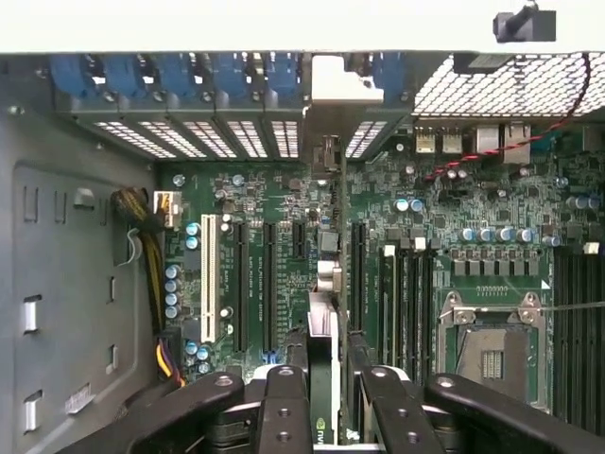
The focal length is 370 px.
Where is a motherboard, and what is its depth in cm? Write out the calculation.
Pixel: (450, 253)
Edge pixels: (166, 261), (556, 272)
Apparent span = √((556 − 166)² + (272 − 261)²) = 390 px
Physical span ≈ 27.5 cm
Depth = focal length × physical span / apparent span = 370 × 27.5 / 390 = 26.1 cm
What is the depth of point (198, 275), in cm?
26.0
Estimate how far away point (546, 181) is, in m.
0.262
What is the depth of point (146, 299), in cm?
24.9
